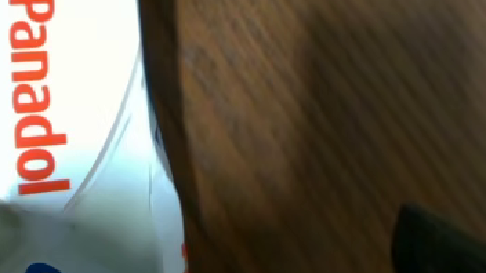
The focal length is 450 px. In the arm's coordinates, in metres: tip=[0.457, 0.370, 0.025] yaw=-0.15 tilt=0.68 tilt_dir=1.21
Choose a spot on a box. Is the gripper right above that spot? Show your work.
Box: pixel (44, 159)
Where the gripper would land: (174, 247)
Error right in the picture ~ -0.030 m
Error up in the picture ~ 0.020 m
Picture right, in the arm's axes = (cos(yaw), sin(yaw)) = (cos(-0.15), sin(-0.15)) = (0.989, -0.149)
Picture up, in the arm's axes = (-sin(yaw), cos(yaw)) = (0.149, 0.989)
Move = error right * picture right + error up * picture up = -0.030 * (0.989, -0.149) + 0.020 * (0.149, 0.989) = (-0.027, 0.024) m
Goal = tip + move = (0.457, 0.370) + (-0.027, 0.024) = (0.430, 0.394) m
Distance to move = sqrt((-0.027)**2 + 0.024**2) = 0.036 m
Lined up (within 0.02 m)? 0.036 >= 0.02, so no
